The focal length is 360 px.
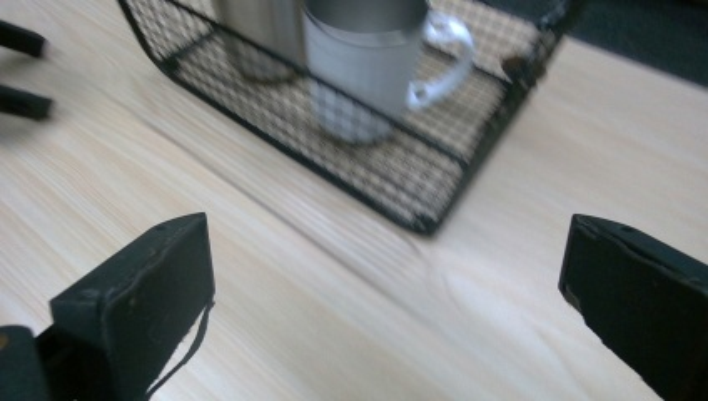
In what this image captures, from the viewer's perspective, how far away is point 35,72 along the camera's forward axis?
361 mm

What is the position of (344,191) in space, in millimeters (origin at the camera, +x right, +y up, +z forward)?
(-7, 7, 296)

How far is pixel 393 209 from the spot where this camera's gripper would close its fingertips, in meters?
0.176

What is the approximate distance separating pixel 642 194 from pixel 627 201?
0.057 feet

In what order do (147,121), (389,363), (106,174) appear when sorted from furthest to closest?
(147,121) → (106,174) → (389,363)

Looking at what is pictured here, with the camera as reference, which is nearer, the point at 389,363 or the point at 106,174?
the point at 389,363

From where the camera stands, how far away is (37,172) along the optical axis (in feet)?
0.973

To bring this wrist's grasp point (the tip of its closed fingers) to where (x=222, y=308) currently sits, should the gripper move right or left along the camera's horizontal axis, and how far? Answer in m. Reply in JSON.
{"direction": "left", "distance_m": 0.097}

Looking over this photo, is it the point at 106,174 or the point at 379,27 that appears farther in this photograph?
the point at 106,174

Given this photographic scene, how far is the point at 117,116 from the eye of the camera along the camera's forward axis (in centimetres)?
33.3

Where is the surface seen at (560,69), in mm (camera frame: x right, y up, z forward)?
(224, 142, 390)

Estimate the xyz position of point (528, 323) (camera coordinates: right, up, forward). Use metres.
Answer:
(0.119, -0.083, 0.245)

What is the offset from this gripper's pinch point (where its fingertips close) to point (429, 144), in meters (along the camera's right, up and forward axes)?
(0.032, 0.036, 0.082)

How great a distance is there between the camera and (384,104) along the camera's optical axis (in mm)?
272

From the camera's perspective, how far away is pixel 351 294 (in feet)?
0.825

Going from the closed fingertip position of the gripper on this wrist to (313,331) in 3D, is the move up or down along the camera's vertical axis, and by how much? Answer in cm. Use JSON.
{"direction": "down", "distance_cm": 8.0}

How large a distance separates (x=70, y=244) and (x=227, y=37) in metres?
0.210

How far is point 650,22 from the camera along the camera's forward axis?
1540mm

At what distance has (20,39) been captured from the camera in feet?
1.149

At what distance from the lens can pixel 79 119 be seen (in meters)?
0.330

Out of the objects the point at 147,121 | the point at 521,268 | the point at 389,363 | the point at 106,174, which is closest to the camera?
the point at 389,363

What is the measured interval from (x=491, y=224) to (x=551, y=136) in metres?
0.122

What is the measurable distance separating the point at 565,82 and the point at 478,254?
0.236 m

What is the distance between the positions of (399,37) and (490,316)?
0.636 ft

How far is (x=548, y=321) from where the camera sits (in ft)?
0.805

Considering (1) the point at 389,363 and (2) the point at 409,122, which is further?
(2) the point at 409,122

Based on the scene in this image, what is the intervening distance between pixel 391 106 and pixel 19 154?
1.035 feet
